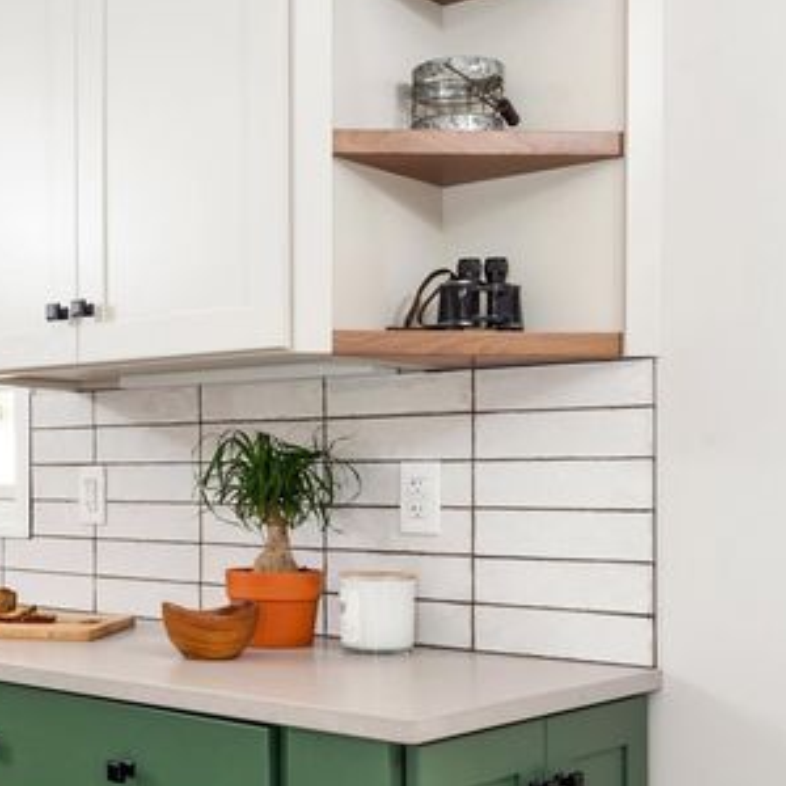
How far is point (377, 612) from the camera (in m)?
2.15
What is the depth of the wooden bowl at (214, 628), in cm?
207.4
